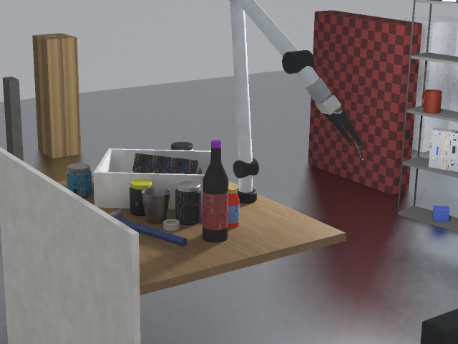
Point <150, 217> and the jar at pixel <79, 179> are thirty-five centimetres apart.
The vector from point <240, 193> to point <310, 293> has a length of ninety-four centimetres.
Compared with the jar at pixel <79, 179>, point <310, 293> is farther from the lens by seventy-six centimetres.
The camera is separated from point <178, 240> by two hundred forty-eight centimetres.
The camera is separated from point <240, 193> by two hundred eighty-six centimetres.
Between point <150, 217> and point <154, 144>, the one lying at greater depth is point <154, 144>.
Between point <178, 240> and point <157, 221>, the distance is nineteen centimetres.
